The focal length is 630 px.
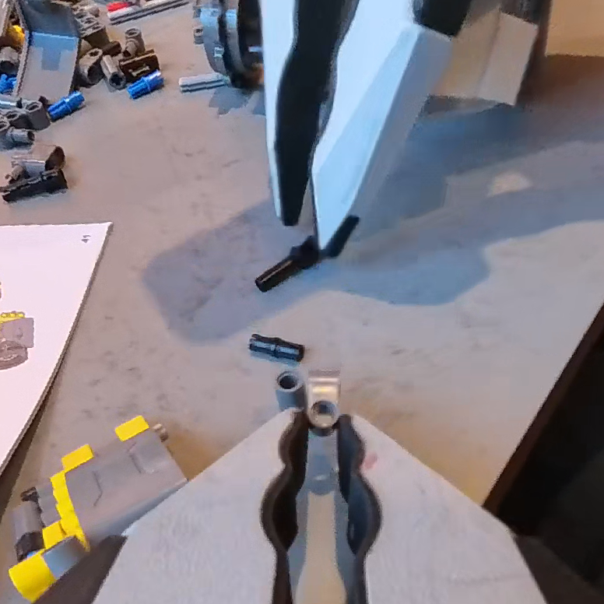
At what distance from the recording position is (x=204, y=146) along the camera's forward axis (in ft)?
0.895

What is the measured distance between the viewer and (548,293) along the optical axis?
0.640 feet

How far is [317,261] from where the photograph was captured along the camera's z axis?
21.7 cm

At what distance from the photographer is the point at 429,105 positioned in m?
0.198

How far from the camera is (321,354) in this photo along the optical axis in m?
0.188

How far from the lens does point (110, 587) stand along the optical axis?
3.13 inches

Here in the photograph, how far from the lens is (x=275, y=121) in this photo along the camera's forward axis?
208 mm

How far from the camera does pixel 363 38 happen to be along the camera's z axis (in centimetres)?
17.7

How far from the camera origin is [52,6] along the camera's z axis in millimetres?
305
